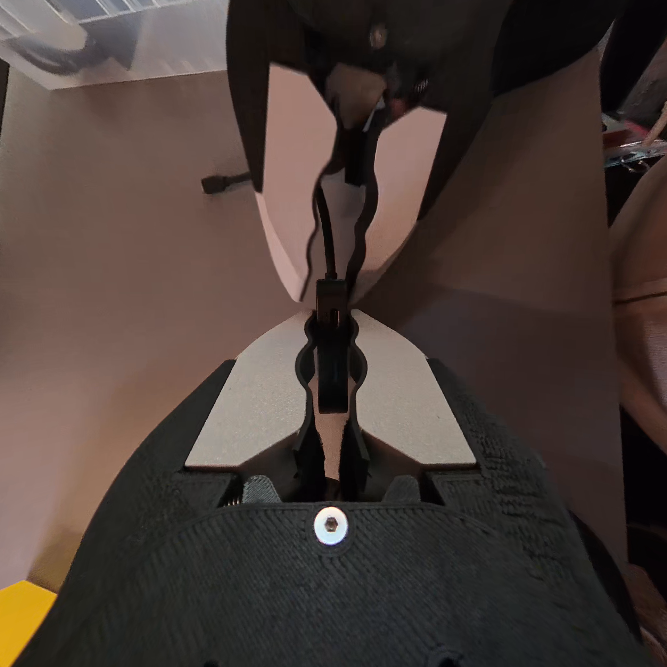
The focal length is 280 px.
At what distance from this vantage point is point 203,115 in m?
0.238

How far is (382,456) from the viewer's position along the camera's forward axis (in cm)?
6.8

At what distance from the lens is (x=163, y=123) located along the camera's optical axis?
25.0cm

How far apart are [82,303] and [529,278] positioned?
0.355 meters

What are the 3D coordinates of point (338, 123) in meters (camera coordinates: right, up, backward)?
(0.002, 0.079, -0.105)

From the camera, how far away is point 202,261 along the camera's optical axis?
0.730ft

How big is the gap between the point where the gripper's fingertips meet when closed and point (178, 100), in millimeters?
261

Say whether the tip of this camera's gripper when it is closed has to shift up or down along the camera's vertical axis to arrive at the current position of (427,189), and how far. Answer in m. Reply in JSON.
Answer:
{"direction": "up", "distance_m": 0.053}

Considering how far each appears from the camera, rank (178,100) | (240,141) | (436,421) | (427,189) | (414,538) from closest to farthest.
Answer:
1. (414,538)
2. (436,421)
3. (427,189)
4. (240,141)
5. (178,100)

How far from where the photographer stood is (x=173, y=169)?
24.2 centimetres

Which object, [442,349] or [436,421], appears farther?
[442,349]

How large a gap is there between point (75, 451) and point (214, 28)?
1.154ft

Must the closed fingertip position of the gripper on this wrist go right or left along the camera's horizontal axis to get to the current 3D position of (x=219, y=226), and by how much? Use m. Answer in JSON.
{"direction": "left", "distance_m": 0.089}

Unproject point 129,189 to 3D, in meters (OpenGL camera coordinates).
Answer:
(-0.185, 0.131, -0.255)

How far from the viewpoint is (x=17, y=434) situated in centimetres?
26.5

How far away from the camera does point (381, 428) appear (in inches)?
2.80

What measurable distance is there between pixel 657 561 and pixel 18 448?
568 mm

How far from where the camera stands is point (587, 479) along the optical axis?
0.455ft

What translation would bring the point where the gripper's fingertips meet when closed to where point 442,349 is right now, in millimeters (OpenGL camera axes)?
(65, -19, -21)

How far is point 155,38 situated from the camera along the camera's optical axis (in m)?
0.216

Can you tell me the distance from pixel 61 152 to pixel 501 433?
44.4cm

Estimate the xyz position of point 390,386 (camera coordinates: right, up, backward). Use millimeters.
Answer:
(17, -16, -84)

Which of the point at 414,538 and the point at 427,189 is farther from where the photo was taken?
the point at 427,189

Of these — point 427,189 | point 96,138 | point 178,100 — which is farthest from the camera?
point 96,138

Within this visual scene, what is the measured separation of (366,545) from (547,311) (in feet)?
0.521

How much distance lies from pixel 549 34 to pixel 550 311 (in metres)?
0.149

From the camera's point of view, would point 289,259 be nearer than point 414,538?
No
